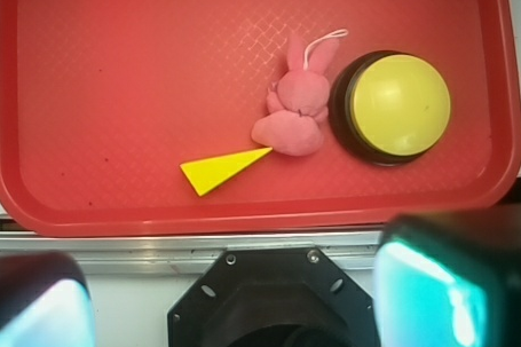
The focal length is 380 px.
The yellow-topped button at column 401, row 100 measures 6.8 centimetres across.
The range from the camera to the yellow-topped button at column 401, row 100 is 25.3 centimetres.
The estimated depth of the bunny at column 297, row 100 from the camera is 25.7 centimetres.
